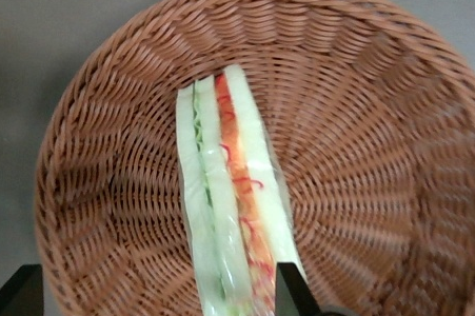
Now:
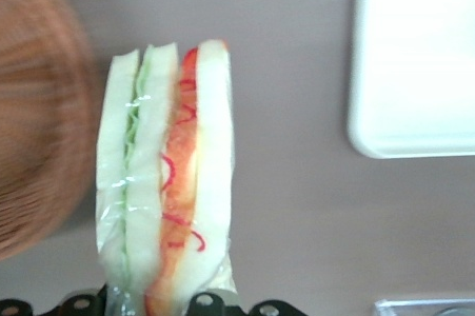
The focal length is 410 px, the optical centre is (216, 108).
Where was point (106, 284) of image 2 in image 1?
on the gripper
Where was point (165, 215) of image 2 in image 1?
moved
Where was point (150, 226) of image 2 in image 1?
moved
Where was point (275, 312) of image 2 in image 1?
on the gripper
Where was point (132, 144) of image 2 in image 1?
moved
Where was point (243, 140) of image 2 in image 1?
out of view
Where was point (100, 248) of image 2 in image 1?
moved
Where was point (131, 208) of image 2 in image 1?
moved
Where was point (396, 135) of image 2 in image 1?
out of view
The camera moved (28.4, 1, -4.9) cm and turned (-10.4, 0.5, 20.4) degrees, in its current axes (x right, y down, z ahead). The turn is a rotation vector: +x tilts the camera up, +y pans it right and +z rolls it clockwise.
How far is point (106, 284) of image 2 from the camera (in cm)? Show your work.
Same point in image 1: it moves with the camera, so can't triangulate
Depth by eye ≈ 12.5 cm
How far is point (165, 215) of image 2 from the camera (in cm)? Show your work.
Same point in image 1: it moved, so can't triangulate
Depth by eye ≈ 13.1 cm
